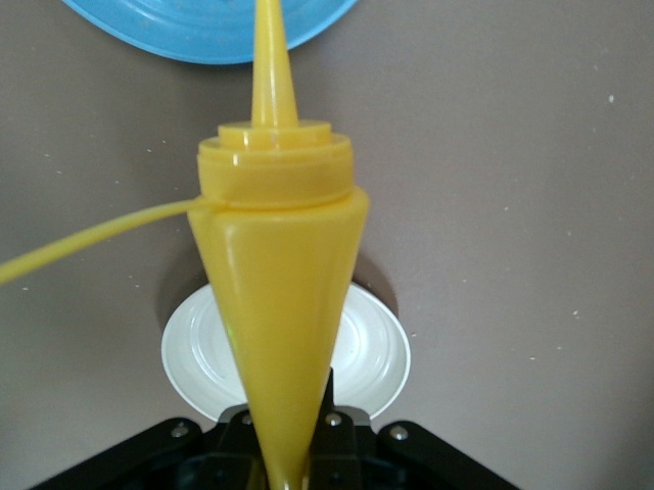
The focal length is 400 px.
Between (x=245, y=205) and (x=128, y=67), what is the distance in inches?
6.35

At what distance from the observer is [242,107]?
232mm

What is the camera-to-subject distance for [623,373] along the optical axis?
0.374 m

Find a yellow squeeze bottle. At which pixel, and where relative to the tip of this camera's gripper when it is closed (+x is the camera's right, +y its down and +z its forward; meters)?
(279, 306), offset (-0.003, -0.043, -0.052)

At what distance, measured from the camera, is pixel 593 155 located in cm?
25.3

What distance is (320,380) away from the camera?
0.393ft

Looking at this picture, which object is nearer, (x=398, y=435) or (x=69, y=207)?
(x=398, y=435)

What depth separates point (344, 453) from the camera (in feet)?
0.321

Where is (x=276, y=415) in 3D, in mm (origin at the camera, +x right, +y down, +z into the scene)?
(-15, 48, 112)

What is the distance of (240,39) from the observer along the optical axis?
197 millimetres

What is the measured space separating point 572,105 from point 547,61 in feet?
0.109

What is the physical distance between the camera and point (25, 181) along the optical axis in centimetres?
25.4

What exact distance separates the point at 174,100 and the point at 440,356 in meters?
0.294

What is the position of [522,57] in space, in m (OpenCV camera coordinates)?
(0.109, -0.106, 0.220)

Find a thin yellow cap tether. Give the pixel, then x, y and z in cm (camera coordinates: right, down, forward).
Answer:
[92,240], at (-16.5, -0.4, 27.4)

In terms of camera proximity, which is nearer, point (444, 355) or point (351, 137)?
point (351, 137)

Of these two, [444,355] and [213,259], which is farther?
[444,355]

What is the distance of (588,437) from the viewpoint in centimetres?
43.4

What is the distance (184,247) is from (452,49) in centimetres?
21.5
